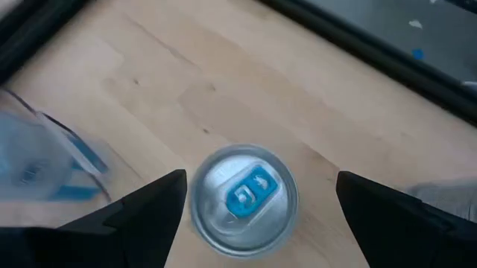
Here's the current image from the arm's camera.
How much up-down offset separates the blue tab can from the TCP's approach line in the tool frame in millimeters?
down: 9
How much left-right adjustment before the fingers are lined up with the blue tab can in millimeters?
left: 8
